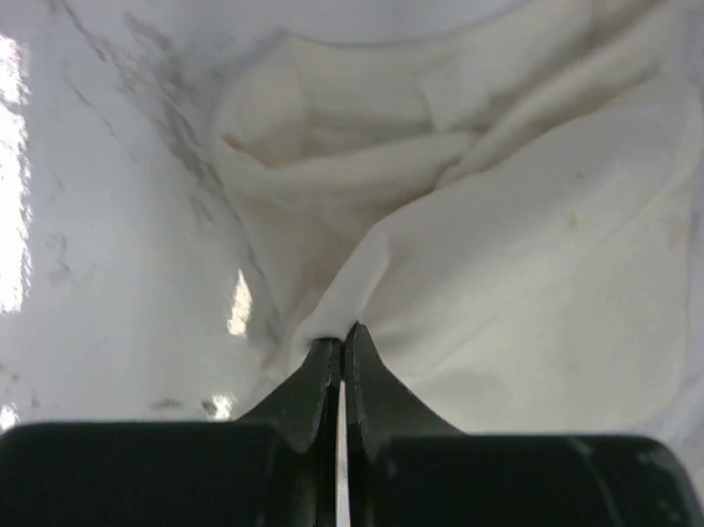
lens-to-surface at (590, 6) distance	0.211 m.
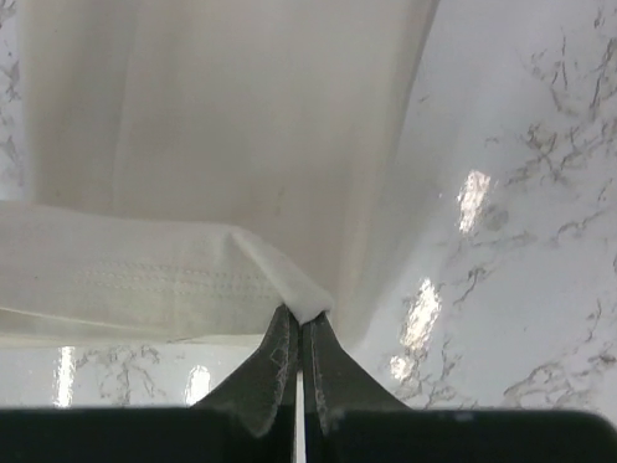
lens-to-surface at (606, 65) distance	0.211 m.
